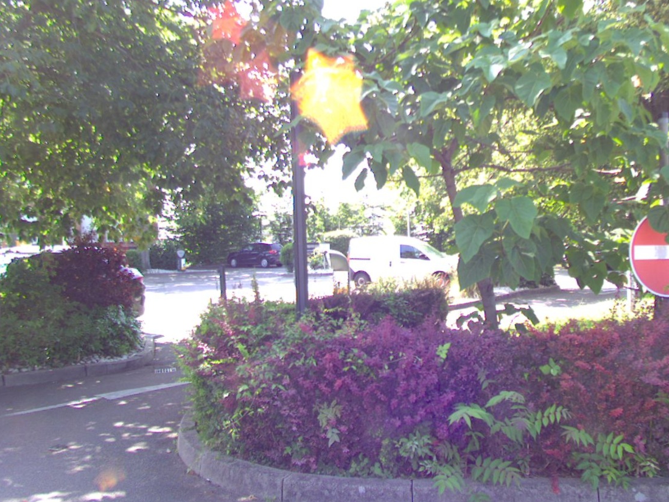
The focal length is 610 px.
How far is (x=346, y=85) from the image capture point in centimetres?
365

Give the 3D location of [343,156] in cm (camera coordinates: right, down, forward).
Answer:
(6, -55, 358)

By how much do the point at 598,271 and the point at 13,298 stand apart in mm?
7996

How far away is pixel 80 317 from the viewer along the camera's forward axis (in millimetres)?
9508

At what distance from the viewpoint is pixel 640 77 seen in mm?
3190

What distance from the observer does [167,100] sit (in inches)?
260

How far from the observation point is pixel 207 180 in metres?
7.88

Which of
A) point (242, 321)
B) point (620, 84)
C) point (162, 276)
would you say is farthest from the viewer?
point (162, 276)

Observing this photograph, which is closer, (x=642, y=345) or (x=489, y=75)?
(x=489, y=75)

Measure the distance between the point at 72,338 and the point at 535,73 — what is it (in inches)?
291

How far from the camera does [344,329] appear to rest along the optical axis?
6831mm

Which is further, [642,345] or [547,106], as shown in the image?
[642,345]

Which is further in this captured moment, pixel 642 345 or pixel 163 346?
pixel 163 346

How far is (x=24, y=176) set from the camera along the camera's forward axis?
11.0 metres

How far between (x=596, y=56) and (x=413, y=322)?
4717 mm

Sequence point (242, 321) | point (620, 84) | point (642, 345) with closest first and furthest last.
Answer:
point (620, 84) < point (642, 345) < point (242, 321)

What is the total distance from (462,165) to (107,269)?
6.74 meters

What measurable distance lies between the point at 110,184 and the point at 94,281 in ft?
5.54

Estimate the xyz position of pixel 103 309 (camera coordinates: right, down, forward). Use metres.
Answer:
(-3.80, 0.93, 10.15)

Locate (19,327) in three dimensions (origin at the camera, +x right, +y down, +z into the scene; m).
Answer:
(-4.27, 1.00, 8.37)

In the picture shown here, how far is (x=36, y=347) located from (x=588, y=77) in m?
7.61

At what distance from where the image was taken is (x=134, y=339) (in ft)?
32.4

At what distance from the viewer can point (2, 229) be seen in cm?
1110
